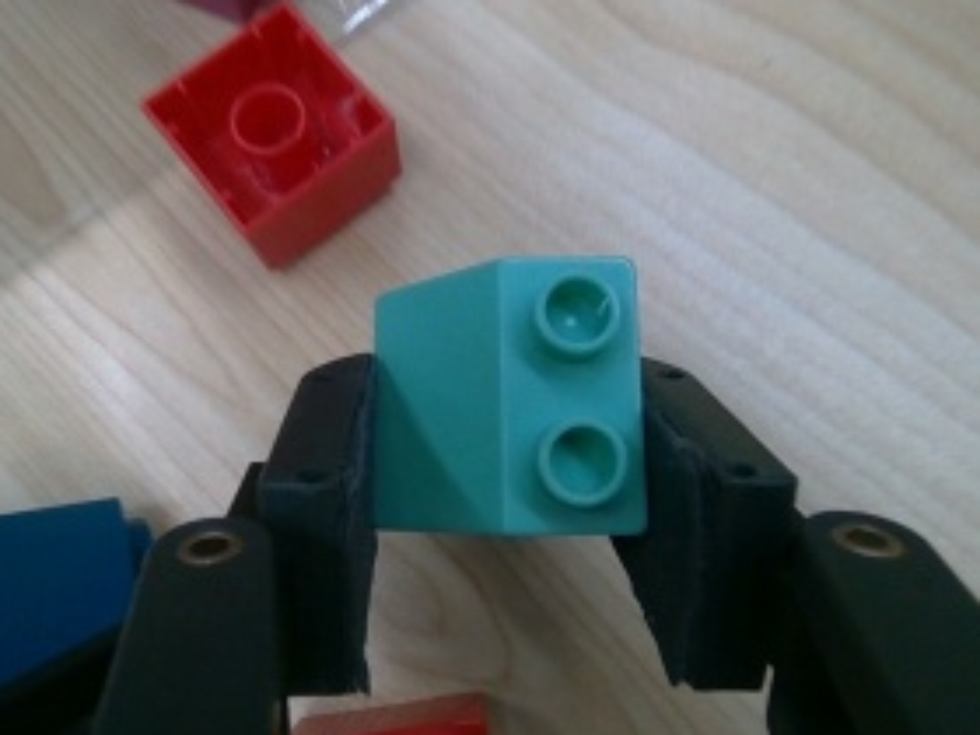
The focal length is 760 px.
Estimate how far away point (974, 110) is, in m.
0.145
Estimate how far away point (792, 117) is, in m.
0.147
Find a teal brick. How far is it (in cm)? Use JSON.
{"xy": [509, 404], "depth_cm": 7.4}
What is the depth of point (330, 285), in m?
0.144
